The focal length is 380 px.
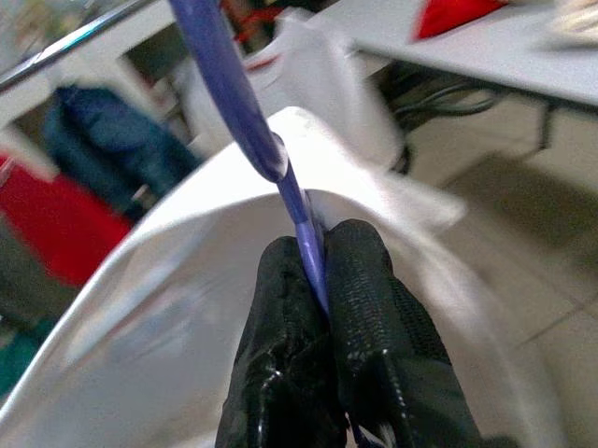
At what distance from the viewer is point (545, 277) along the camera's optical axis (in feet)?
3.125

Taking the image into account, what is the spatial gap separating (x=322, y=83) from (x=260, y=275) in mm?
584

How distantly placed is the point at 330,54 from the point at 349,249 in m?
0.568

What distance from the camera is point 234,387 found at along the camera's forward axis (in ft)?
0.189

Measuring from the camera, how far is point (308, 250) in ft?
0.254

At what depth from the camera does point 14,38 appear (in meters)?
0.888

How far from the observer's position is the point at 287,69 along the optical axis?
61.6cm

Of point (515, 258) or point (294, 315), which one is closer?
point (294, 315)

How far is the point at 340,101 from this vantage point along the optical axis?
24.16 inches

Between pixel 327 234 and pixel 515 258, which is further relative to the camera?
pixel 515 258

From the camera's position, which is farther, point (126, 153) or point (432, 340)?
point (126, 153)

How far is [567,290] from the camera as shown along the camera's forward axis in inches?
36.01

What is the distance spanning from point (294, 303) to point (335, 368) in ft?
0.041

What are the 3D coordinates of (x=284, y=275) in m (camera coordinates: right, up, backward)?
(-0.003, -0.011, -0.072)

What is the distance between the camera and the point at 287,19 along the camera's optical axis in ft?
1.911

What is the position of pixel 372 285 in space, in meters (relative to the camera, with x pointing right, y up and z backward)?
(0.012, -0.011, -0.064)
